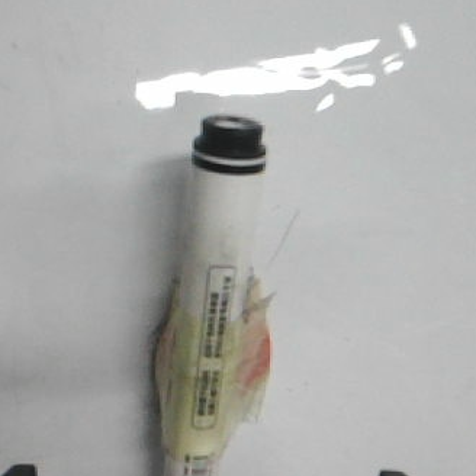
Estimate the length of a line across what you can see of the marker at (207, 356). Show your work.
Physical span ≈ 2.0 cm
Edges: (160, 350), (242, 361)
Span in pixels = √((242 − 160)² + (361 − 350)²) = 83 px
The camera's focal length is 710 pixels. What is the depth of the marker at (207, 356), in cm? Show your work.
Depth = focal length × physical span / span in pixels = 710 × 2.0 / 83 = 17.1 cm
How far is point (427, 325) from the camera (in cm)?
20.0
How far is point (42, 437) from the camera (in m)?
0.20
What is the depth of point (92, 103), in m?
0.16
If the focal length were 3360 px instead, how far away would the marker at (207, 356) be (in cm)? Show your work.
Depth = focal length × physical span / span in pixels = 3360 × 2.0 / 83 = 81.0 cm
